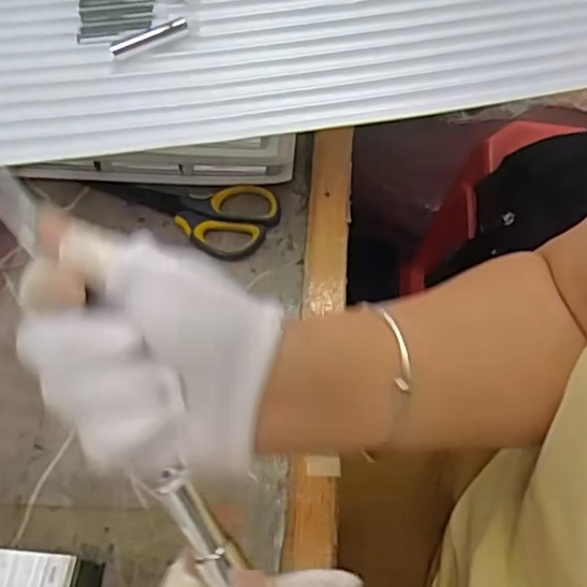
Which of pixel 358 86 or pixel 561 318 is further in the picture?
pixel 358 86

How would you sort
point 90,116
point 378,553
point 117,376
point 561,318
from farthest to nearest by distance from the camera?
1. point 378,553
2. point 90,116
3. point 561,318
4. point 117,376

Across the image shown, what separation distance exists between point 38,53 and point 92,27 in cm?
4.2

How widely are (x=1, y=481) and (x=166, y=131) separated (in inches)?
8.97

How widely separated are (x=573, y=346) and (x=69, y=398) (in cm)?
22.5

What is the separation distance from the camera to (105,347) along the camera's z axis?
0.252 meters

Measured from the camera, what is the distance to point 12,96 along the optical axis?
41.8cm

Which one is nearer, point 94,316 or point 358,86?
point 94,316

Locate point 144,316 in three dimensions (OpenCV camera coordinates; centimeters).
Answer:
(-5.6, 0.7, 25.3)

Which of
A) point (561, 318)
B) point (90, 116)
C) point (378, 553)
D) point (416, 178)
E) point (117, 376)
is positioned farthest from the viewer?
point (416, 178)

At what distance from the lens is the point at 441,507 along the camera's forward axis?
46.0 centimetres

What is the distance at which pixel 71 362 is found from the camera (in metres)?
0.251

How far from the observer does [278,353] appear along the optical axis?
25.7cm

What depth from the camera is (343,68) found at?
1.409 ft

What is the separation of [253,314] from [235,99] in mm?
208

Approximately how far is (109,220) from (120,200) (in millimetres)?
18

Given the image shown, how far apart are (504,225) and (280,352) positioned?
18.10 inches

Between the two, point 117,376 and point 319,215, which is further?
point 319,215

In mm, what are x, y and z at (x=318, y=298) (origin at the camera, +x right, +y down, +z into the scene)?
(16, 2, 442)

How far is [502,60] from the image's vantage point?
1.384 feet

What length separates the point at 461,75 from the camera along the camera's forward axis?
0.415 metres

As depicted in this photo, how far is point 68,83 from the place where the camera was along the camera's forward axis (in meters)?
0.428

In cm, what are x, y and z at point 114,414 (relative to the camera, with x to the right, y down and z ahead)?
(-6.6, 4.3, 25.4)
